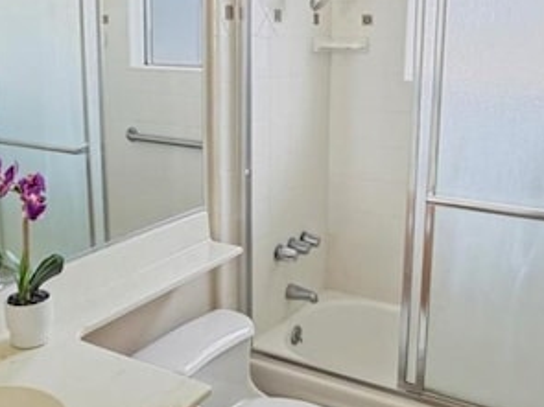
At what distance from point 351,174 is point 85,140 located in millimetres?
1625

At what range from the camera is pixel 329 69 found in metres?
2.98

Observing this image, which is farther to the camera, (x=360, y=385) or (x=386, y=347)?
(x=386, y=347)

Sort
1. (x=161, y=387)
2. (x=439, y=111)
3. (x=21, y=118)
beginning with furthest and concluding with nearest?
1. (x=439, y=111)
2. (x=21, y=118)
3. (x=161, y=387)

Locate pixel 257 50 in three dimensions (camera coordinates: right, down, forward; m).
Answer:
(-0.06, -0.59, 2.32)

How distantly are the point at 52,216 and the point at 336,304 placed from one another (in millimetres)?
1729

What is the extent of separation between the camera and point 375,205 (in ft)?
10.0

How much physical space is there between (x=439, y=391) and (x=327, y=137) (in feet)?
4.50

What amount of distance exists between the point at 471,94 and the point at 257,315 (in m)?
1.27

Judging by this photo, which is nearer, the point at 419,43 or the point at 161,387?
the point at 161,387

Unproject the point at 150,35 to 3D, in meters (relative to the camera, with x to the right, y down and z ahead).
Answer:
(-0.39, -0.54, 1.94)

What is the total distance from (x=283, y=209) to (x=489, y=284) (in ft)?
3.23

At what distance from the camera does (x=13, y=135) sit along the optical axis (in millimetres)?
1507

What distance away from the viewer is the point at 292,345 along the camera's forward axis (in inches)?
108

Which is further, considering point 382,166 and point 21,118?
point 382,166

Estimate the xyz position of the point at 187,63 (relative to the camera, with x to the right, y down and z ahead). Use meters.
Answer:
(-0.29, -0.48, 2.06)

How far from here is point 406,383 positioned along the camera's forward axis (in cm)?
223

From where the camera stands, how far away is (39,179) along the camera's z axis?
1.41m

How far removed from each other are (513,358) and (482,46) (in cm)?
105

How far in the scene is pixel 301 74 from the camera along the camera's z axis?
2.73 m

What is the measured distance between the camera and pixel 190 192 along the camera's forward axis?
7.00ft

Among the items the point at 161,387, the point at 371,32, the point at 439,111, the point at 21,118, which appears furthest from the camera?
the point at 371,32

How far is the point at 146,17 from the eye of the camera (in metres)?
1.91
